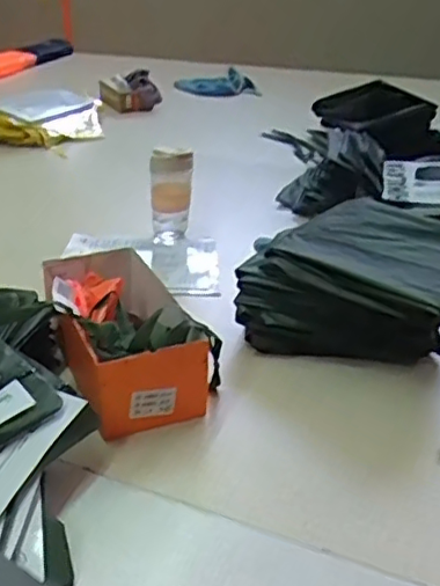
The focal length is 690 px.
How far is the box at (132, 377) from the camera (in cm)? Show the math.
Endpoints: (108, 251), (159, 427)
Real span ~ 25.7 cm
Span in the image = sqrt((159 - 108)**2 + (427 - 251)**2) = 183 px
Depth = focal length * real span / span in the image = 690 * 25.7 / 183 = 96.9 cm
